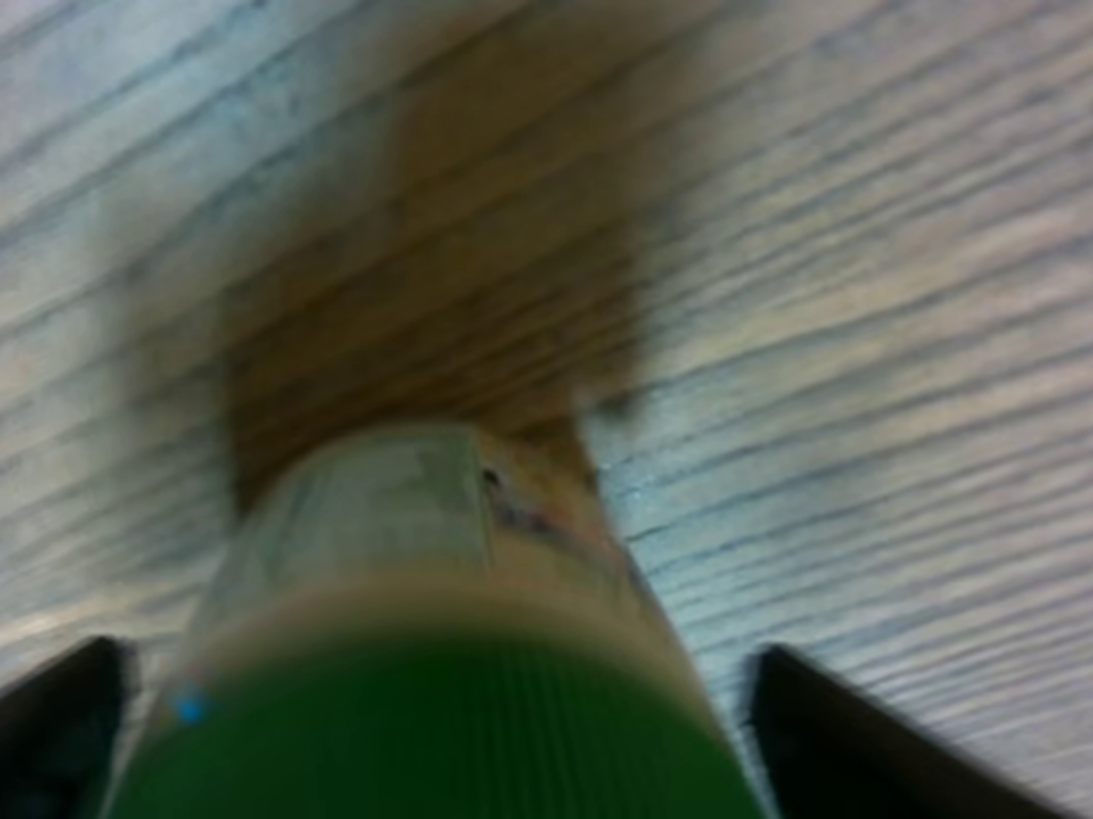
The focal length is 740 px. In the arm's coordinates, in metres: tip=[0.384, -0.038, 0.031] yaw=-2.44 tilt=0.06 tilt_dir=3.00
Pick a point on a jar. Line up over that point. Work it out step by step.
Jar: at (431, 615)
Spot straight below the gripper: (436, 517)
Offset right in the picture ≈ -0.001 m
Offset up in the picture ≈ 0.023 m (measured in the arm's xy plane; from this camera angle, the point appears below the landing spot)
Picture right, in the arm's axes = (cos(yaw), sin(yaw)) = (cos(-2.44), sin(-2.44)) = (-0.764, -0.645)
Picture up, in the arm's axes = (-sin(yaw), cos(yaw)) = (0.645, -0.764)
Move = offset right × picture right + offset up × picture up = -0.001 × (-0.764, -0.645) + 0.023 × (0.645, -0.764) = (0.016, -0.017) m
Target = tip + move = (0.384, -0.038) + (0.016, -0.017) = (0.400, -0.055) m
Distance to move = √(0.016² + (-0.017)²) = 0.023 m
Lined up already (within 0.02 m)? 0.023 ≥ 0.02, so no
